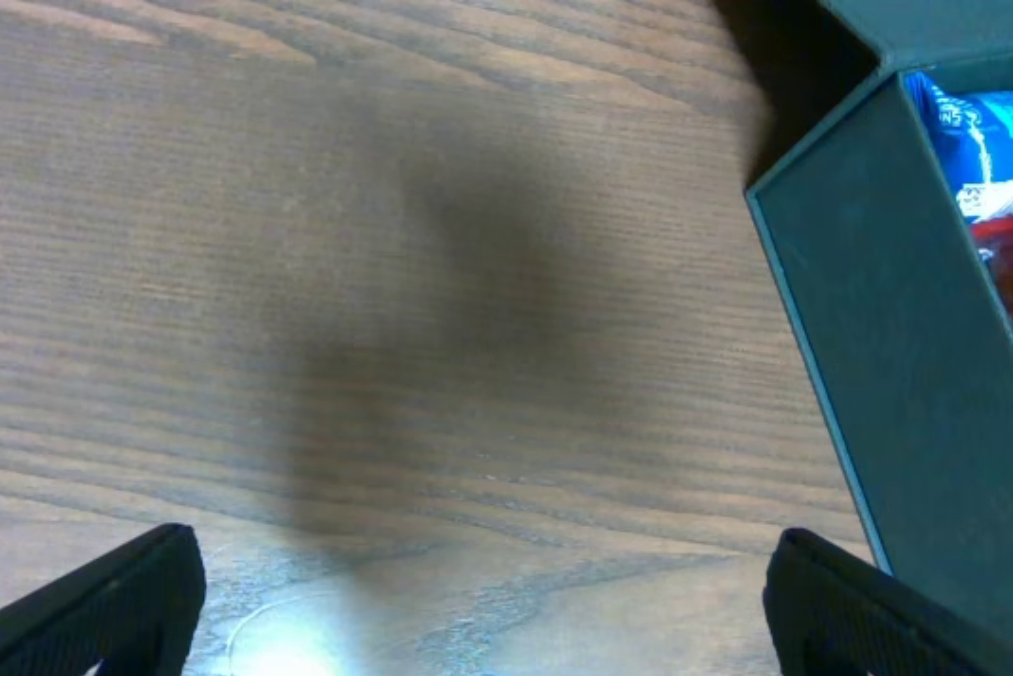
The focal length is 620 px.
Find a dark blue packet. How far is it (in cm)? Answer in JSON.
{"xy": [1002, 133], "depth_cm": 19.1}
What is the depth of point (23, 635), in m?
0.062
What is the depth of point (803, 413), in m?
0.237
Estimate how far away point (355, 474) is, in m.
0.211
